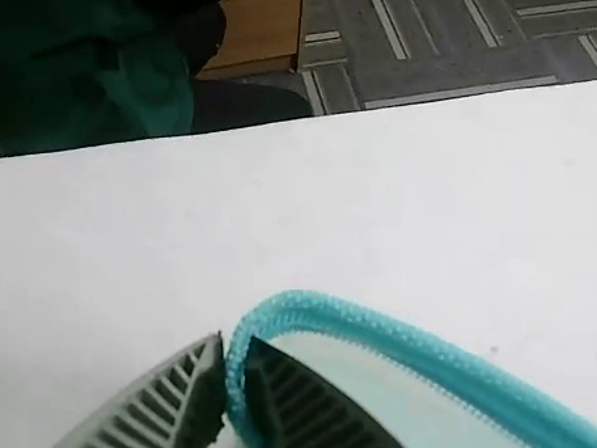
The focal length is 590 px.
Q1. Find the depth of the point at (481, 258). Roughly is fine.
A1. 33cm

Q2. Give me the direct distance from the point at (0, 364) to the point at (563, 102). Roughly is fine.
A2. 35cm

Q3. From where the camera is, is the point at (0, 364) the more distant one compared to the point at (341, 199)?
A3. no

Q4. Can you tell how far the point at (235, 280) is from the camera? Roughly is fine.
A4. 31cm

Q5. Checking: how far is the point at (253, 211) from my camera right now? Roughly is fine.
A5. 33cm

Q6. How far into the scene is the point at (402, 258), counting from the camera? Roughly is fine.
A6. 32cm

